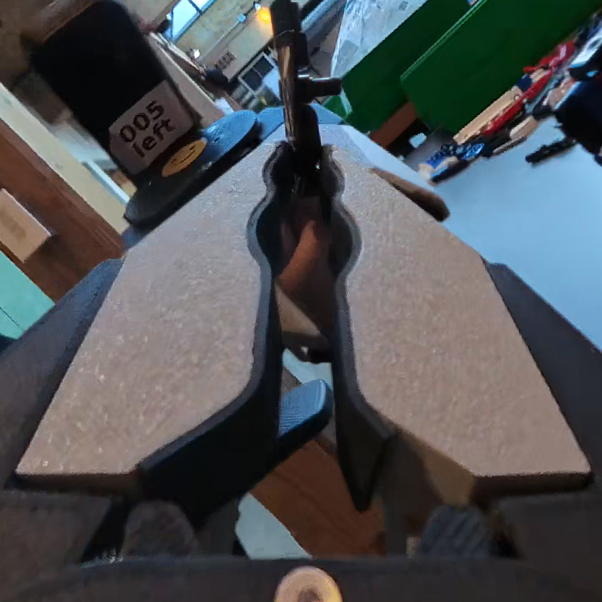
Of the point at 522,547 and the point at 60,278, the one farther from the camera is the point at 60,278.
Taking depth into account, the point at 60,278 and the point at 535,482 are 112 centimeters apart.
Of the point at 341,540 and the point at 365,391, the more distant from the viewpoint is the point at 341,540.
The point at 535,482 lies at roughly 7 centimeters from the camera.
